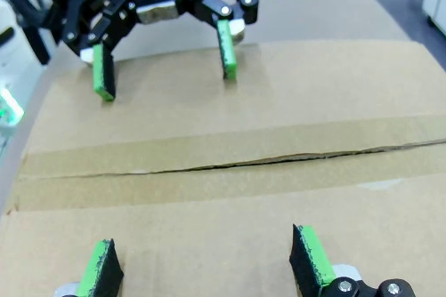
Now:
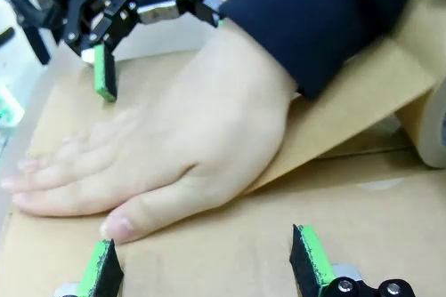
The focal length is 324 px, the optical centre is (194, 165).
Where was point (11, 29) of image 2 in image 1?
[10, 29]
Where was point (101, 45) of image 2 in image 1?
[100, 45]
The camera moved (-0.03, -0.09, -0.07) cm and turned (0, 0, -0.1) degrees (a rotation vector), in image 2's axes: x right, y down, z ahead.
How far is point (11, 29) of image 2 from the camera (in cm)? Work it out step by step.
In image 1: (10, 29)
Lens distortion: too large to triangulate
Depth by eye ~ 40.9 cm
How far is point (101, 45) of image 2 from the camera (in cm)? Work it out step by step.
In image 1: (100, 45)
Lens distortion: too large to triangulate
Depth by eye ~ 24.6 cm
